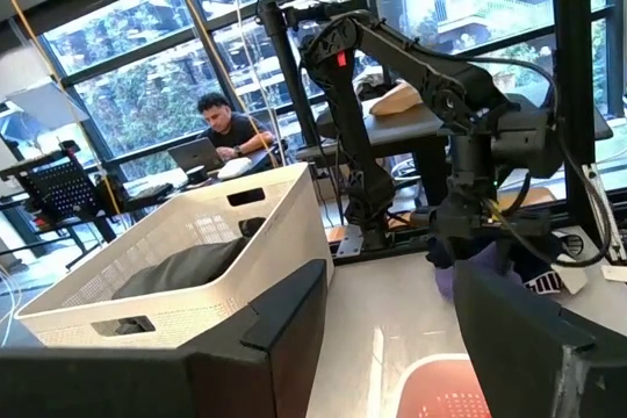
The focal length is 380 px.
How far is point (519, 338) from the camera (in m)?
0.069
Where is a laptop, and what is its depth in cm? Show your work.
Location: (193, 155)
Edges: (177, 164), (214, 151)
Size in the image = √((214 - 177)² + (164 - 151)²) = 39 px
Real size ≈ 25.5 cm
Depth = focal length · real size / size in the image = 380 · 25.5 / 39 = 248.5 cm
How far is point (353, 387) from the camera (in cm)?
48.8
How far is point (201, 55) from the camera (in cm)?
330.1
